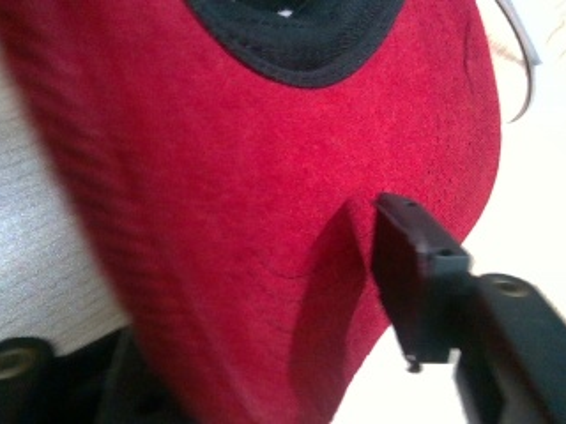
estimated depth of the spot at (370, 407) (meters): 0.099
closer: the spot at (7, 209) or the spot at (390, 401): spot at (7, 209)
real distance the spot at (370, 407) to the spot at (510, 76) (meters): 0.200
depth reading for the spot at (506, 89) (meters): 0.207
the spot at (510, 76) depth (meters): 0.214
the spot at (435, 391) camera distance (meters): 0.126
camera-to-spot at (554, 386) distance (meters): 0.048
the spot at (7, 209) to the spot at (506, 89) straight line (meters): 0.230
